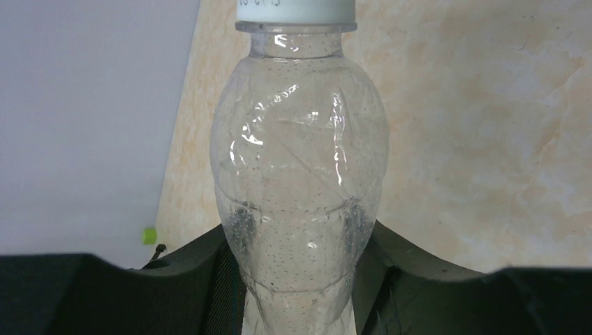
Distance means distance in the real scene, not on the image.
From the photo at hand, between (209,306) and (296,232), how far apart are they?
26mm

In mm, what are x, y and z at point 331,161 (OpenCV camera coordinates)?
(7, -1, 73)

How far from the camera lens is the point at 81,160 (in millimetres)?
571

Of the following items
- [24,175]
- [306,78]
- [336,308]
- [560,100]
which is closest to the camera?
[306,78]

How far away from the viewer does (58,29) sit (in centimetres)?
50.4

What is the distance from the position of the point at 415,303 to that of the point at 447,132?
0.18 m

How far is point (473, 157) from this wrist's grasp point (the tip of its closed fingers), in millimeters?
130

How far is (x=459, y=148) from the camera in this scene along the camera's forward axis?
0.685 ft

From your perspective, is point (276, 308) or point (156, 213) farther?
point (156, 213)

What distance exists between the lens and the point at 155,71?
2.004ft

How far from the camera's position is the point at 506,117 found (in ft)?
0.62

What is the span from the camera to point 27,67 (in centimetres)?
49.3

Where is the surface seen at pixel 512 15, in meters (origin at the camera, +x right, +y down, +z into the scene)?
(0.137, -0.099, 0.194)

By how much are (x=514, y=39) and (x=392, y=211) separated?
14.3cm

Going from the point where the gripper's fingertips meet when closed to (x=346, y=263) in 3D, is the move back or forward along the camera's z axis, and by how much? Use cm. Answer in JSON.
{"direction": "back", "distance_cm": 6.2}

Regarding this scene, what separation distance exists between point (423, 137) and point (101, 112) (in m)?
0.59

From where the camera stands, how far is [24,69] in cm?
49.1

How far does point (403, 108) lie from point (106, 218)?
638 mm

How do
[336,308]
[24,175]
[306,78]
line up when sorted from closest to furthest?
[306,78] → [336,308] → [24,175]

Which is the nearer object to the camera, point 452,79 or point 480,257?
point 480,257

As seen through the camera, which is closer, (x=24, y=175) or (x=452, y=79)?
(x=452, y=79)

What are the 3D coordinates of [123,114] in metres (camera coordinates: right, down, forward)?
(-0.353, -0.106, 0.595)

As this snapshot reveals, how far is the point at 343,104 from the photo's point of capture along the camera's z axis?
7.5cm

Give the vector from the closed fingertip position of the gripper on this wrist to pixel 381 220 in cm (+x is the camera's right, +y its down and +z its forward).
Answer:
(6.7, 2.5, 10.0)

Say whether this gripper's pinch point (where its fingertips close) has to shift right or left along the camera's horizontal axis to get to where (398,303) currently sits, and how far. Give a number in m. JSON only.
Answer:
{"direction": "right", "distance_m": 0.023}

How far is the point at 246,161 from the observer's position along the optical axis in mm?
73

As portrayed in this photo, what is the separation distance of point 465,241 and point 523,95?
99mm
